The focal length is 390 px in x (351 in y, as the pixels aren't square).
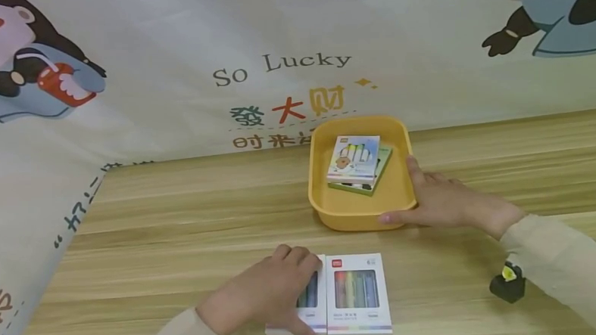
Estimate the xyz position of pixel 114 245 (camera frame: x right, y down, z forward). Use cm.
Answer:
(-32.0, 15.1, 67.9)

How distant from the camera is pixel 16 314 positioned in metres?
0.59

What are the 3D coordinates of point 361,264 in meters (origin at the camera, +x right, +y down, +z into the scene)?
(0.088, 0.150, 0.551)

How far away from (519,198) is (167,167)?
64.5 cm

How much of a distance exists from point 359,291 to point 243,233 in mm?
216

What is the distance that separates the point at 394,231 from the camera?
59.2 cm

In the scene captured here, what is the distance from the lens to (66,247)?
684 millimetres

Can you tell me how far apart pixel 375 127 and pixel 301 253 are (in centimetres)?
30.3

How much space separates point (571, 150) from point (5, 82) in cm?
88.4

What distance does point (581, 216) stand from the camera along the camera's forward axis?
561mm

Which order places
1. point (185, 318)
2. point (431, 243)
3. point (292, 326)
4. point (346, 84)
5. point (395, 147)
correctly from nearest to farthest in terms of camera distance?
point (185, 318) < point (292, 326) < point (431, 243) < point (346, 84) < point (395, 147)

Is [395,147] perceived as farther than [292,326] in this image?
Yes

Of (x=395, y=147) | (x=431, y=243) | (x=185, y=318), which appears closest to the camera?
(x=185, y=318)

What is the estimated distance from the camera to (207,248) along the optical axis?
0.63 m

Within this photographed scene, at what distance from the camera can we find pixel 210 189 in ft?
2.46

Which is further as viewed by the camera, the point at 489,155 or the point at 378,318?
the point at 489,155

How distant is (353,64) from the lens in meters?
0.59

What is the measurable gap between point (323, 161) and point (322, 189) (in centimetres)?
6.8

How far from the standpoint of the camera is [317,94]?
658mm

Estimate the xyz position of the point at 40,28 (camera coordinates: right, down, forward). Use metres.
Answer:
(-0.357, -0.215, 0.526)

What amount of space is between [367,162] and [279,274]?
0.29 meters

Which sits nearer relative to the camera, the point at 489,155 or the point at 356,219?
the point at 356,219

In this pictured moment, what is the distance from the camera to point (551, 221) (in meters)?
0.42
